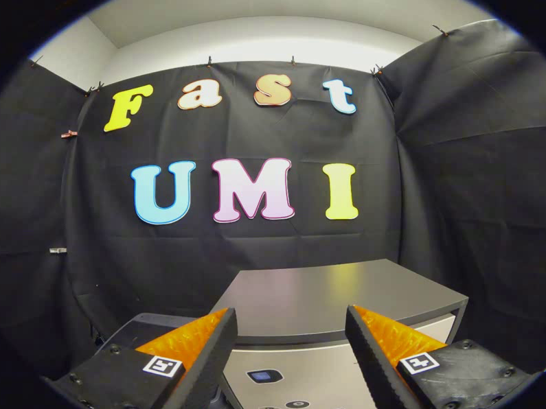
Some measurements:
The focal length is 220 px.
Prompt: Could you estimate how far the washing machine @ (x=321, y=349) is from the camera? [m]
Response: That's 0.227 metres.

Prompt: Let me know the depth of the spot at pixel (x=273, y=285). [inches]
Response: 16.5 inches, roughly.

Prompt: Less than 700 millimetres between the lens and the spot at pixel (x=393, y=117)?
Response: No.

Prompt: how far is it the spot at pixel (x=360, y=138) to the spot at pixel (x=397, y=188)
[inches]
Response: I'd say 13.6 inches.

